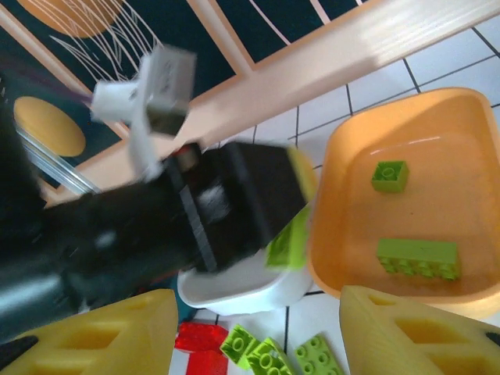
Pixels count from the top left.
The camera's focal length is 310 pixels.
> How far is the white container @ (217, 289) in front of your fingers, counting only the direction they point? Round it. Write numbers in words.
nine inches
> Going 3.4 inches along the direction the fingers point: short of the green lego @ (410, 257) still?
yes
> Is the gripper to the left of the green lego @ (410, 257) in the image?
yes
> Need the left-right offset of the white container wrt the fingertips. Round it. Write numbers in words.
two inches left
